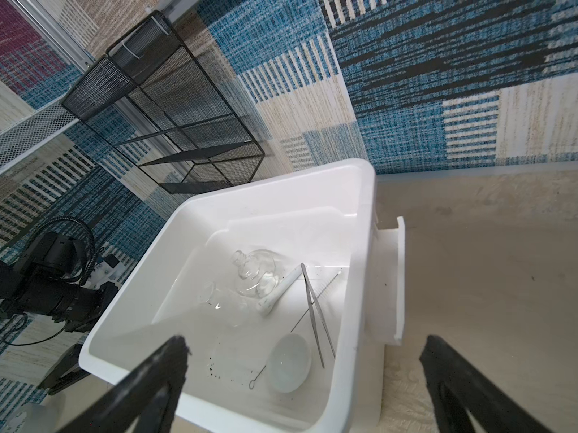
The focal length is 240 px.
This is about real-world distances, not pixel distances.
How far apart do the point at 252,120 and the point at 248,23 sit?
0.19 m

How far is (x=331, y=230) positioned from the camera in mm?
344

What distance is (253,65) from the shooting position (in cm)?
46.6

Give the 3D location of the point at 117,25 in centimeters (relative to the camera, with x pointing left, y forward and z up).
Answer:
(35.5, 53.1, 37.4)

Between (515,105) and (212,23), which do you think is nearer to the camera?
(515,105)

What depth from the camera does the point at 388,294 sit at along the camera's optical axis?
0.594 ft

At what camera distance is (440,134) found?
39.1 cm

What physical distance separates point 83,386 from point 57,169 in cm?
47.4

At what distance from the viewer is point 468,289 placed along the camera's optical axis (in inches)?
11.06

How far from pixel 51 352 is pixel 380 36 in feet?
3.13

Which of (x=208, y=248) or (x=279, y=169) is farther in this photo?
(x=279, y=169)

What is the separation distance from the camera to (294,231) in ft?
1.23

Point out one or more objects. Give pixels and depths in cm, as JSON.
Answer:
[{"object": "white bin", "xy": [273, 183], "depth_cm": 32.4}, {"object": "white pestle", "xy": [281, 291], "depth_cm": 41.3}, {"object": "small white bowl", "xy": [288, 362], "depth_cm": 33.2}, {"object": "thin rod", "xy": [253, 381], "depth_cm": 34.9}]

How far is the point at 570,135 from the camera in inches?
12.10

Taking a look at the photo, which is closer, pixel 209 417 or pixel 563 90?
pixel 209 417

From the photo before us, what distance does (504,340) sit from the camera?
23.8 centimetres

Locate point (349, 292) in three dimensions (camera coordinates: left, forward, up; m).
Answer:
(-0.043, 0.171, -0.050)

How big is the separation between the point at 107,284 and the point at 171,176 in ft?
1.35
